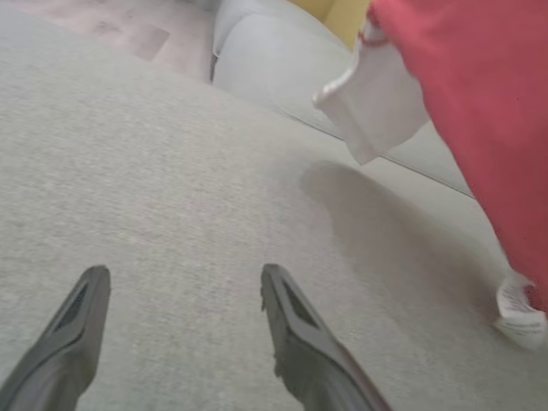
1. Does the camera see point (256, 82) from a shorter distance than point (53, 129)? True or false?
False.
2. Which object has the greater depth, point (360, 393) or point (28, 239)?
Point (28, 239).
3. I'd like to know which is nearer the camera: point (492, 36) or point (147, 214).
Point (147, 214).
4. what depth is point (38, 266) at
0.138 metres.
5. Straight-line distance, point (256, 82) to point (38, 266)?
0.694 metres.
